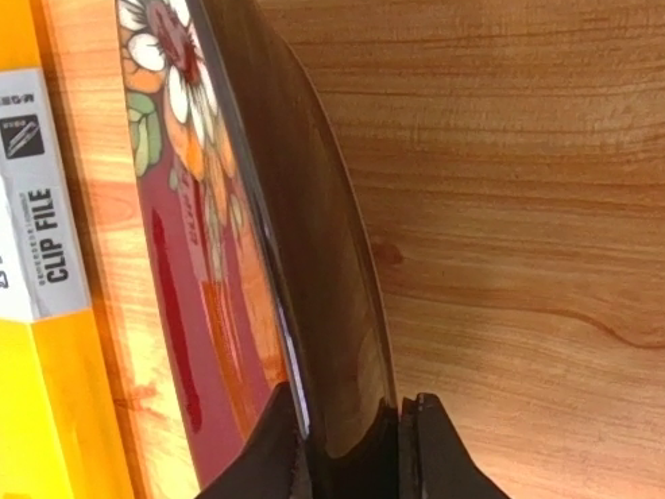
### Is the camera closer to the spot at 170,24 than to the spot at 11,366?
Yes

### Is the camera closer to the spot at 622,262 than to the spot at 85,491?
Yes

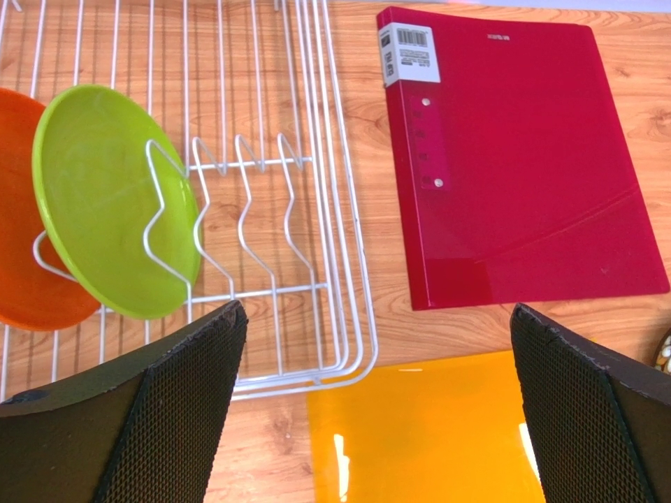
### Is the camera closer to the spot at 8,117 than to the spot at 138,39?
Yes

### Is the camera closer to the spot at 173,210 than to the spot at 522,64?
Yes

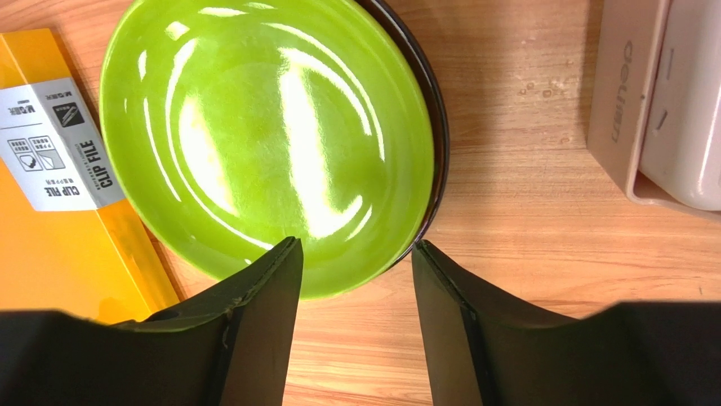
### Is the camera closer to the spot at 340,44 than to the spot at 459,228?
Yes

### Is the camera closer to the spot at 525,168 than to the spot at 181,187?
Yes

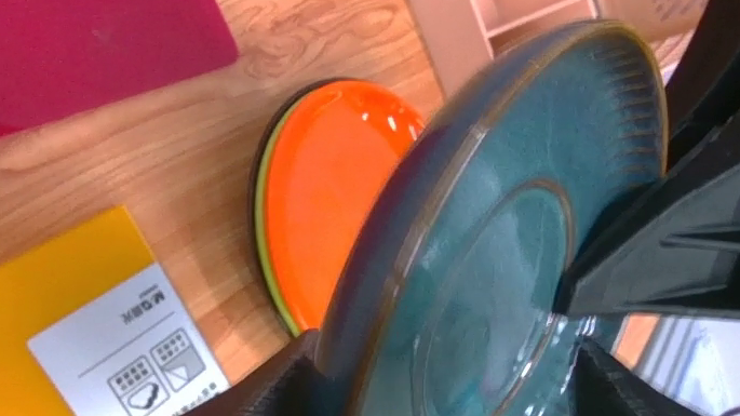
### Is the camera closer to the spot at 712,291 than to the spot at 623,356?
Yes

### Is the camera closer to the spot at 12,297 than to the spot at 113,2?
Yes

